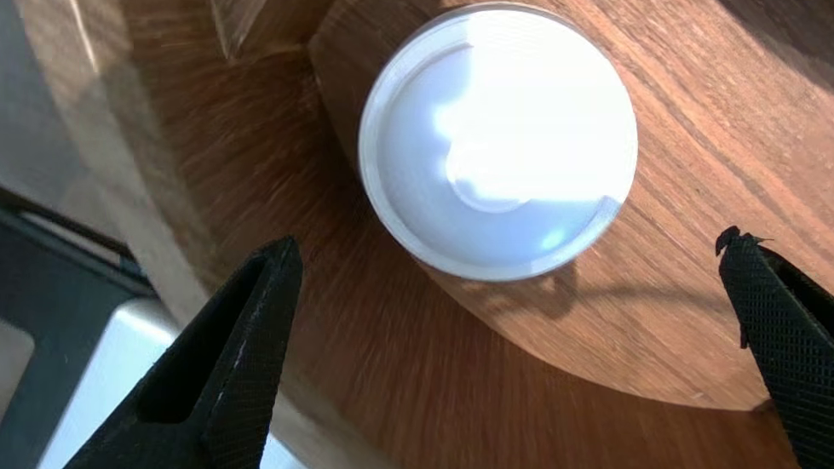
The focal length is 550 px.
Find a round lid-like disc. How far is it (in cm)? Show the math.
Pixel: (497, 142)
Edges: (394, 53), (599, 236)
Size in the image = sqrt((599 - 394)^2 + (236 - 53)^2) = 275 px
Physical size ≈ 7.7 cm
Depth = focal length * physical size / size in the image = 550 * 7.7 / 275 = 15.4 cm
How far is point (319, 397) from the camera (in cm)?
13.4
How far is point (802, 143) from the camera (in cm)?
19.5
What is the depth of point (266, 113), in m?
0.160
